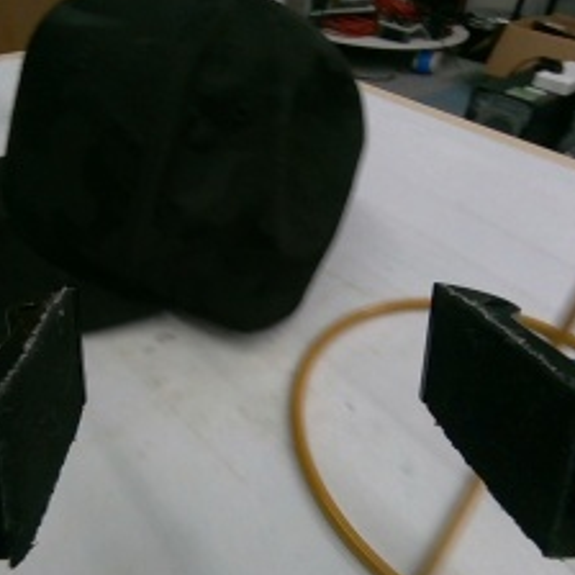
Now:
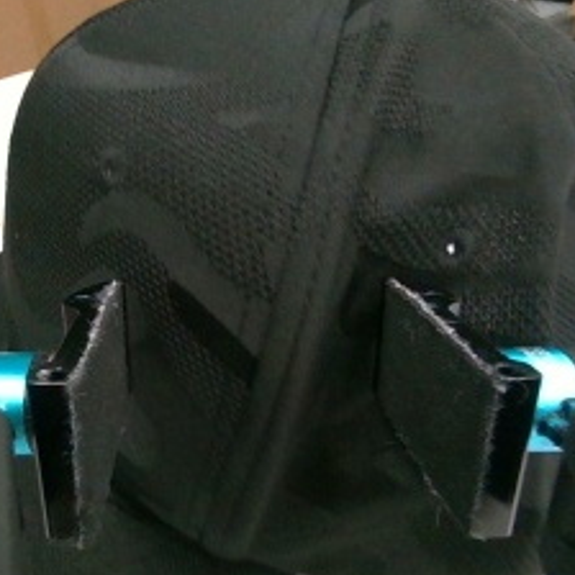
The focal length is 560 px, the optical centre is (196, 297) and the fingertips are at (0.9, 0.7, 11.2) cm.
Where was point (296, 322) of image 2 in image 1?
[160, 136]
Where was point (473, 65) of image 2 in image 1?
[254, 30]
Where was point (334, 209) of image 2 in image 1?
[180, 83]
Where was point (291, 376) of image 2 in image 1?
[156, 162]
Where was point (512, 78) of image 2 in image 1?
[270, 39]
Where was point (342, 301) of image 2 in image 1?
[183, 129]
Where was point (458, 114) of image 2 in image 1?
[245, 51]
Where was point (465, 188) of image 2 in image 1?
[245, 84]
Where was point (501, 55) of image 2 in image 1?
[268, 28]
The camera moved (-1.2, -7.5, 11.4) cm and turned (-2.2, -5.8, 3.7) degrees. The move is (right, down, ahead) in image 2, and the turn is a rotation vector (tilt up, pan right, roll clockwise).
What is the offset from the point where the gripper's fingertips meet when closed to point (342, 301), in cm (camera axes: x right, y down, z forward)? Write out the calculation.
Match in image 1: (183, 129)
Lens distortion: small
With the camera's turn undone = (183, 129) rotated by (2.2, 5.8, -3.7) degrees = (228, 104)
Shift in y = 104 - 301 = -197 px
Pixels from centre = 104 - 297 = -193 px
Depth = (focal length * move down - pixels from centre * move ahead) / shift = (560 * (-7.5) - (-193) * 11.4) / (-197) = (-4200 - (-2200.2)) / (-197) = -1999.8 / (-197) = 10.2 cm
Right of the camera = (x - centre x) * depth / focal length = (342 - 196) * 10.2 / 560 = 2.7 cm
Down from the camera = (y - centre y) * depth / focal length = (301 - 297) * 10.2 / 560 = 0.1 cm
Offset = (right, down, depth) - fingertips = (2.7, 0.1, 10.2) - (0.9, 0.7, 11.2) = (1.8, -0.6, -1.0) cm
Is that point where the fingertips would close? yes
